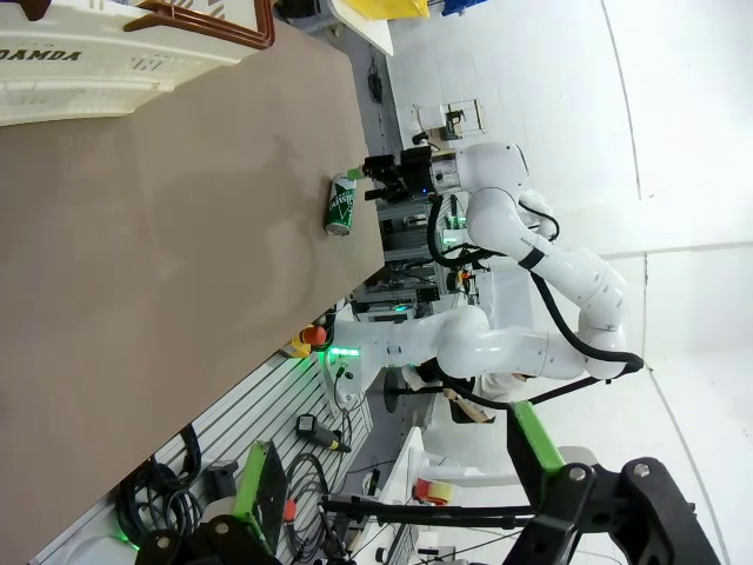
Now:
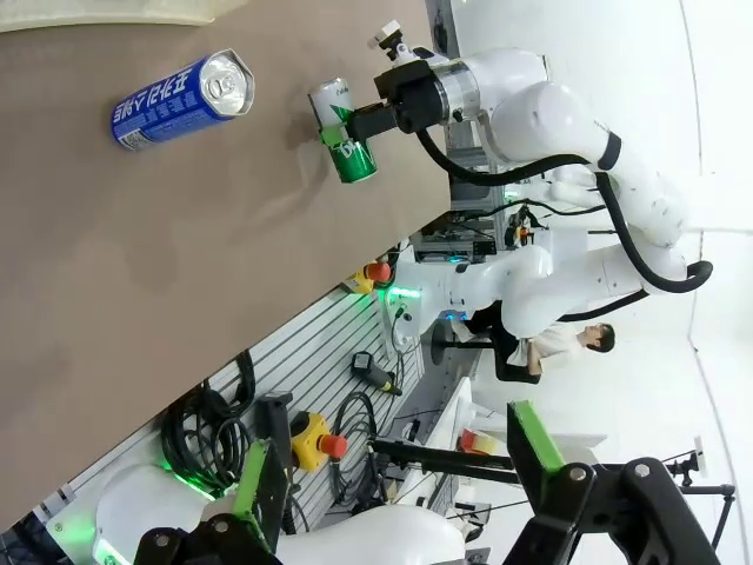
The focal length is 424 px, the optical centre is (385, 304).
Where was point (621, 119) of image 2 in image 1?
[556, 154]
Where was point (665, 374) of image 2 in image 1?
[621, 398]
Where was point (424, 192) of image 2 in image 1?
[355, 254]
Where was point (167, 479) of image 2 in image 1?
[126, 549]
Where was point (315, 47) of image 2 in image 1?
[237, 125]
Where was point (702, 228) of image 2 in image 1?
[646, 251]
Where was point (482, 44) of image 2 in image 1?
[418, 91]
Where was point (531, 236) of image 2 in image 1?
[473, 278]
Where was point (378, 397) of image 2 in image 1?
[326, 456]
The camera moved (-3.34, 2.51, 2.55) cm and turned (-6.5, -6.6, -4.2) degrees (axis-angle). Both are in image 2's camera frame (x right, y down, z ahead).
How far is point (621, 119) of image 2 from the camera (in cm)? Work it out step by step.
Same point in image 1: (556, 154)
Lens distortion: too large to triangulate
Depth by eye: about 346.3 cm
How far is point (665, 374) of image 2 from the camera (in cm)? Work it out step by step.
Same point in image 1: (621, 398)
Lens distortion: too large to triangulate
Depth by eye: about 373.0 cm
